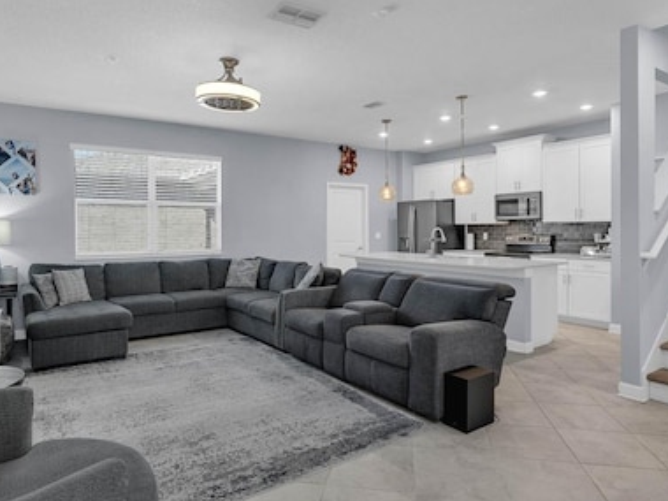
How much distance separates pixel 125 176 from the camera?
6.10m

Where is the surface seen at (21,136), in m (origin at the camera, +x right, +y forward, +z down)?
(-3.57, 5.33, -1.32)

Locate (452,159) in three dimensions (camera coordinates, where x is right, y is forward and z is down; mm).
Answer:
(2106, 8422, -1642)

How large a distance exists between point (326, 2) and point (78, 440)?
2762 millimetres

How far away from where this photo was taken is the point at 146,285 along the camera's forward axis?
5.85 m

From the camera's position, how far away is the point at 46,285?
4.94 metres

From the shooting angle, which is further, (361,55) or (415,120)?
(415,120)

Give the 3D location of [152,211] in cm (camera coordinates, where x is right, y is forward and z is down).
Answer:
(-245, 633, -53)

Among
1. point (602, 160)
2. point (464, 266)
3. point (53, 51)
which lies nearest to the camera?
point (53, 51)

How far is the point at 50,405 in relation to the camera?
11.1ft

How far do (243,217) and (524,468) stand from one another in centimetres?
536

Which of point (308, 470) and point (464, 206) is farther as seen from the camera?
point (464, 206)

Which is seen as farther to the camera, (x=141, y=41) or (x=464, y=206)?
(x=464, y=206)

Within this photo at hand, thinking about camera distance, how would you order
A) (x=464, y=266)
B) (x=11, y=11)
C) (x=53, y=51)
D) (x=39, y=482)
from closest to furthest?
(x=39, y=482)
(x=11, y=11)
(x=53, y=51)
(x=464, y=266)

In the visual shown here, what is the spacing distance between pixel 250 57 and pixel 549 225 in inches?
208

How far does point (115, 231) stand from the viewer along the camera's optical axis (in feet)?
19.9

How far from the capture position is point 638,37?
344 cm

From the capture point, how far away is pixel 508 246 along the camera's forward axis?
23.9ft

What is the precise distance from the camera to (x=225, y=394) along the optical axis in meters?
3.61

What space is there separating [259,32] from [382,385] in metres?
2.74

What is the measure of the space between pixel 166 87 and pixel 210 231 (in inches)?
100

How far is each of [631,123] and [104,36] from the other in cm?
395

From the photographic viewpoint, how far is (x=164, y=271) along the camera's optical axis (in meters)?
6.11
